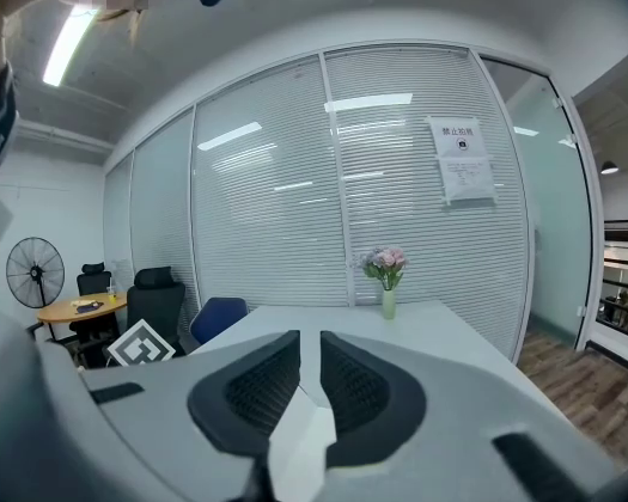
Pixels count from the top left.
| the point at (315,403) camera range | 34 centimeters |
| estimated depth of the point at (352,158) | 88 centimeters |
| sensor-to-point at (245,316) distance | 93 centimeters |
| the point at (479,257) z distance from camera | 75 centimeters |
| shallower of the point at (475,248) and the point at (188,274) | the point at (475,248) |
| depth to the point at (388,292) | 72 centimeters |
